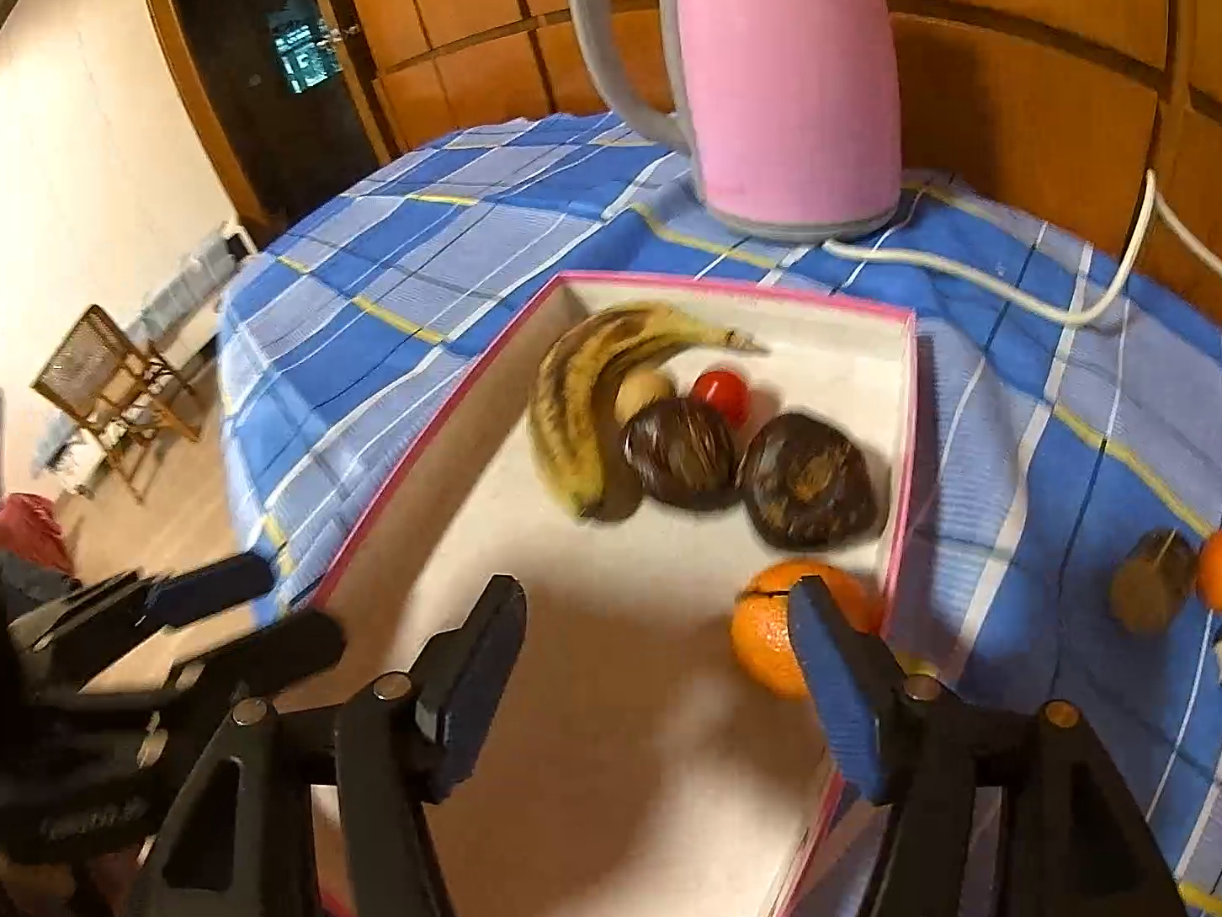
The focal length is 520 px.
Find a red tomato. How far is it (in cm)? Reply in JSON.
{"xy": [722, 392], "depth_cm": 20.1}
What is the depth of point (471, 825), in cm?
12.7
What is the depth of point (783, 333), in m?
0.233
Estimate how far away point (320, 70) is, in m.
2.362
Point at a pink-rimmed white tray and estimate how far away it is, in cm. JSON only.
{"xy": [907, 447], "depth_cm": 16.0}
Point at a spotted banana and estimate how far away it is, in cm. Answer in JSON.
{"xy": [575, 405], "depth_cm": 20.3}
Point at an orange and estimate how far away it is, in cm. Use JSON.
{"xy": [764, 641], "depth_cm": 12.8}
